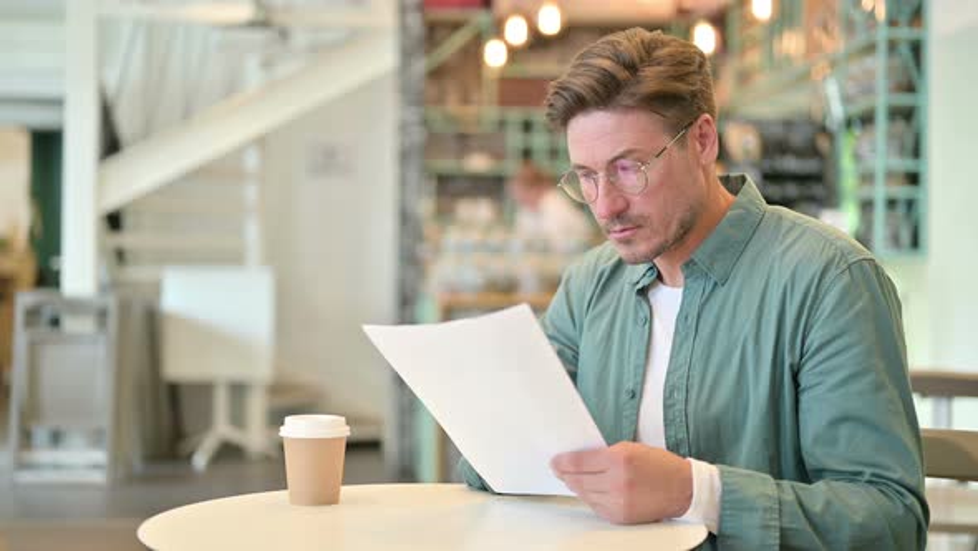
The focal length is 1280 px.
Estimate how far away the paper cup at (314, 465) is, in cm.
172.8
